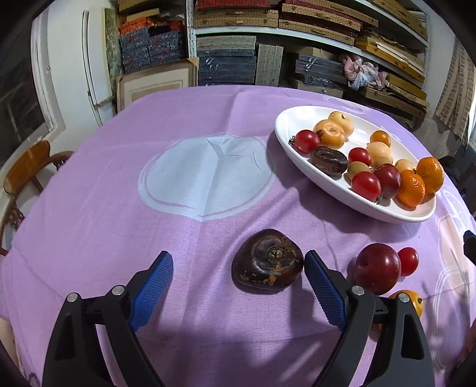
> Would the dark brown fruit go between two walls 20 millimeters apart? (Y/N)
N.
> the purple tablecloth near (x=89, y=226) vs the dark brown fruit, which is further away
The purple tablecloth.
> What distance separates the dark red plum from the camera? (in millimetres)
About 92 millimeters.
